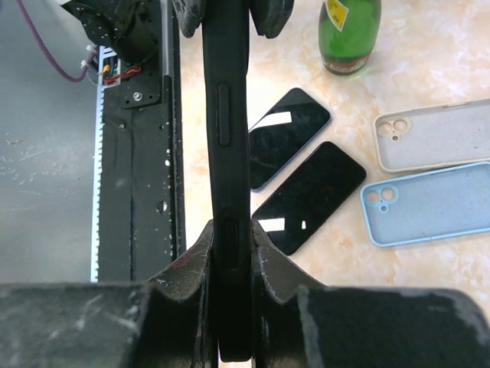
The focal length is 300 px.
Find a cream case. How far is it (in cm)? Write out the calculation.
Pixel: (436, 134)
Endpoints: (430, 107), (438, 167)
Size in pixels = sqrt((438 - 430)^2 + (167 - 107)^2) = 61 px
Physical size: about 7.6 cm
Distance from the camera = focal length * physical size / size in pixels = 300 * 7.6 / 61 = 37.4 cm
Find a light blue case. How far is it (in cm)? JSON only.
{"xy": [429, 203], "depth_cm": 34.5}
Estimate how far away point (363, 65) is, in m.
0.391
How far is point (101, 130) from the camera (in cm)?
47.7
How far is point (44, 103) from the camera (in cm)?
51.8
